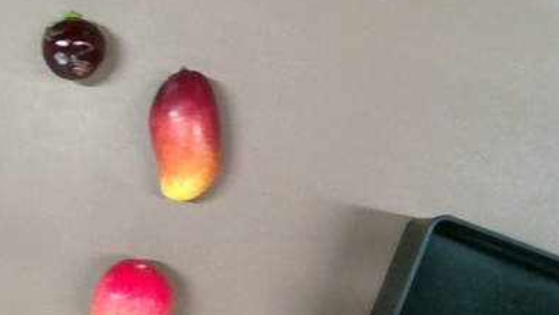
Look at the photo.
- Judging by the image, how wide do you think the small dark fruit at (74, 40) is?
(A) 6 centimetres
(B) 12 centimetres
- (A) 6 centimetres
- What's the z-distance of the small dark fruit at (74, 40) from the camera?
(A) 84 centimetres
(B) 52 centimetres
- (B) 52 centimetres
- In the actual world, the round red fruit at (131, 304) is how far from the small dark fruit at (74, 40)?
(A) 80 centimetres
(B) 45 centimetres
(C) 25 centimetres
- (C) 25 centimetres
